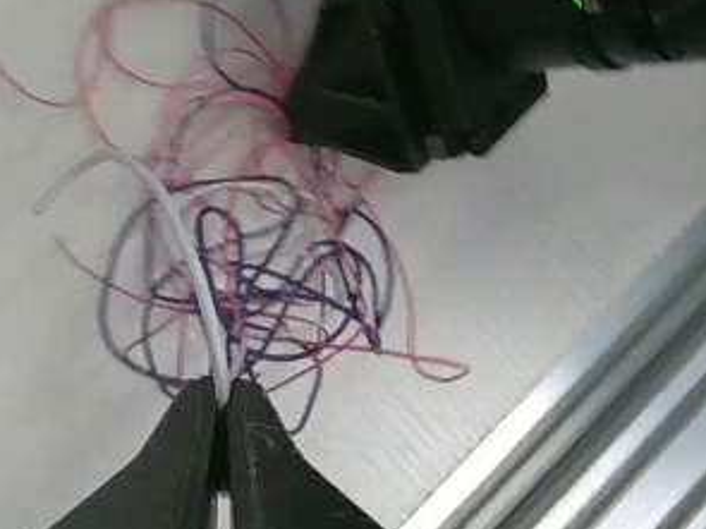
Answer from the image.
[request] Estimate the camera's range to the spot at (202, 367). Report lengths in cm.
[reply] 36.4 centimetres
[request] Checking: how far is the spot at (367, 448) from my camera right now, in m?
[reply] 0.380 metres
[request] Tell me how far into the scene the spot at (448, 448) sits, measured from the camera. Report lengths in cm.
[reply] 38.9 centimetres
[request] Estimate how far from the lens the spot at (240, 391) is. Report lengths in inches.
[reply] 5.2 inches
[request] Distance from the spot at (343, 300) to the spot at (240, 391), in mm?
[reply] 247 millimetres
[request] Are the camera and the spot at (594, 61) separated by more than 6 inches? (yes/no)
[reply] yes
